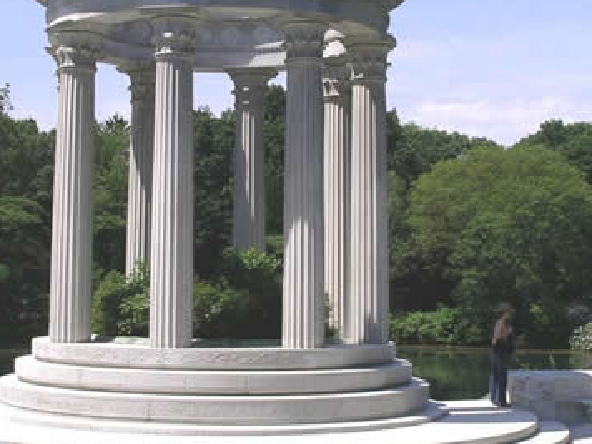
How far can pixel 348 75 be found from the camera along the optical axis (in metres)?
29.0

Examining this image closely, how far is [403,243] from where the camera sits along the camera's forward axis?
79881 millimetres

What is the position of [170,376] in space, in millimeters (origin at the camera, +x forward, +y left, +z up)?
(22259, 2616, -3228)

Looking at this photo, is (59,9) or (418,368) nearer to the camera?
(59,9)

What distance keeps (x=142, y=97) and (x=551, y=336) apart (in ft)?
174

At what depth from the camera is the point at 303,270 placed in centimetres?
2380

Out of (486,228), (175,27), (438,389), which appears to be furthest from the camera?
(486,228)

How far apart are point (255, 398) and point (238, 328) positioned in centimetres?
412

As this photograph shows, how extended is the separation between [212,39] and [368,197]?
738 cm

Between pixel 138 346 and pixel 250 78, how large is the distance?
33.7 ft

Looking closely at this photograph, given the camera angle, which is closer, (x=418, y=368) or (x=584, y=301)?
(x=418, y=368)

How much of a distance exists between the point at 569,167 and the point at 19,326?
136 ft

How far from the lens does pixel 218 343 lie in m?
24.6

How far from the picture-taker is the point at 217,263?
2782 cm

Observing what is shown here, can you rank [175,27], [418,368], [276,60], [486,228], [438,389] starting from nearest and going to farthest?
[175,27]
[276,60]
[438,389]
[418,368]
[486,228]

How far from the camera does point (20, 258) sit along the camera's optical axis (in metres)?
73.3

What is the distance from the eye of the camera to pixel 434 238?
79564 mm

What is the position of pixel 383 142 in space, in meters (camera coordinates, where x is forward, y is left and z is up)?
(27.01, -2.16, 1.99)

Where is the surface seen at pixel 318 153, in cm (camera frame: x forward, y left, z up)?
(2413, -50, 152)

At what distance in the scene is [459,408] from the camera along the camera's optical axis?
88.5 feet

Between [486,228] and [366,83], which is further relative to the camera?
[486,228]

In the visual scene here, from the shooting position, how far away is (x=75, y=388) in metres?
23.0

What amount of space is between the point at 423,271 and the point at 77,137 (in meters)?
57.5
